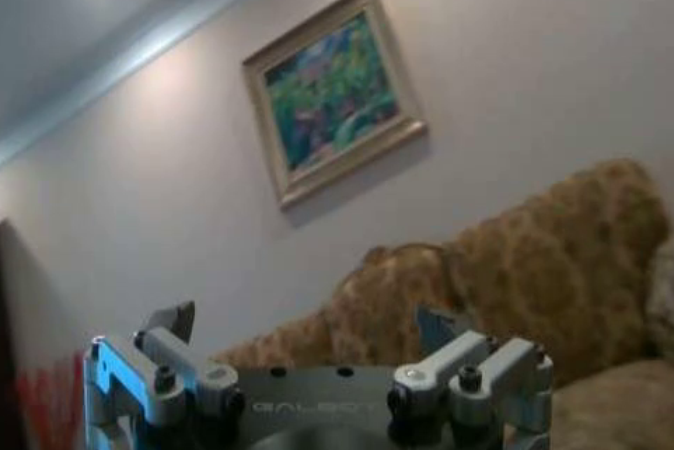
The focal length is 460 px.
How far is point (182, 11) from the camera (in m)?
2.622
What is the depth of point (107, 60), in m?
2.727
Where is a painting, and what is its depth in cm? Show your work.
Position in the image: (334, 93)
Edges: (260, 133), (400, 54)
Apparent size = √((400 − 260)² + (133 − 54)²) = 161 px
Actual size ≈ 76.8 cm
Depth = focal length × actual size ÷ apparent size = 460 × 76.8 ÷ 161 = 219.4 cm
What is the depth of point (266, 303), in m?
2.284
